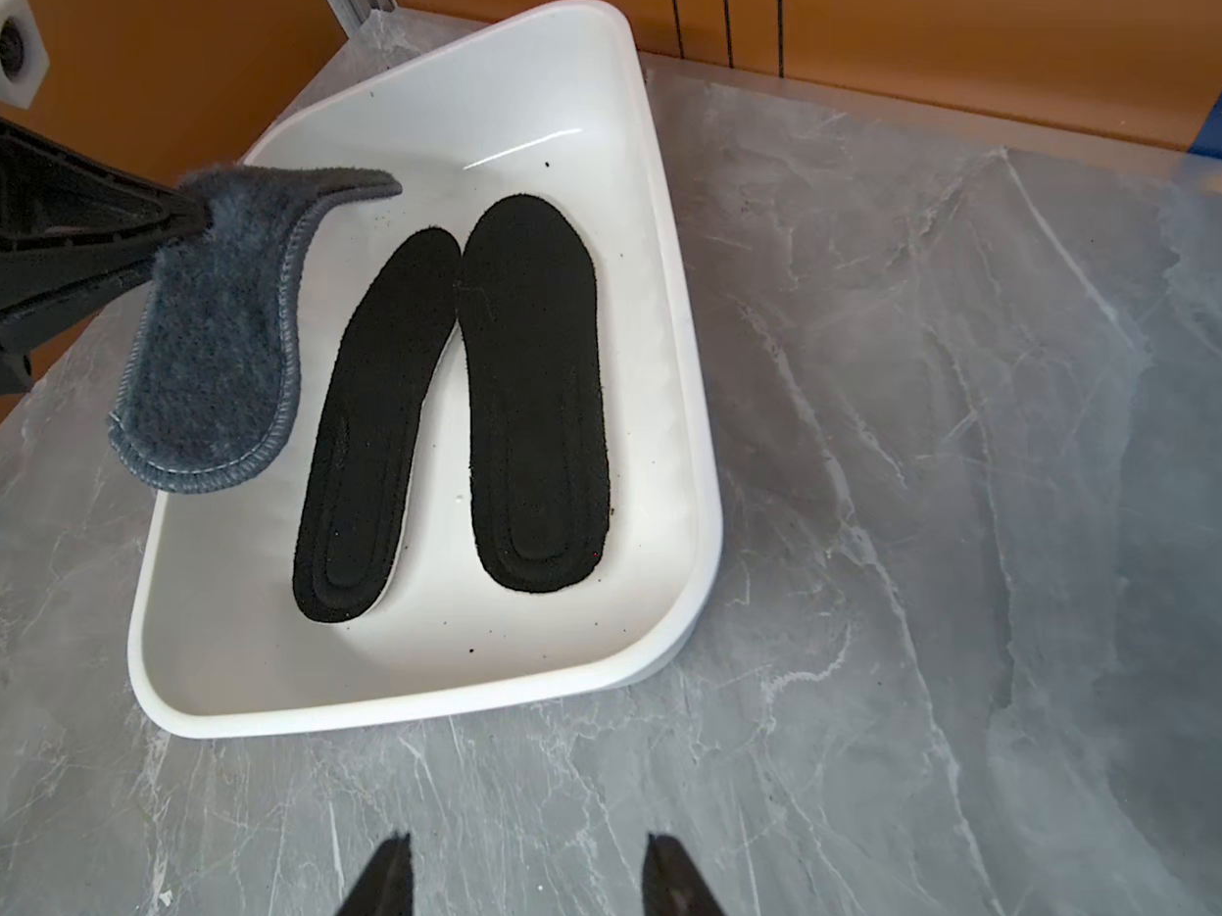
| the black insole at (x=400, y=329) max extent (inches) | 9.2 |
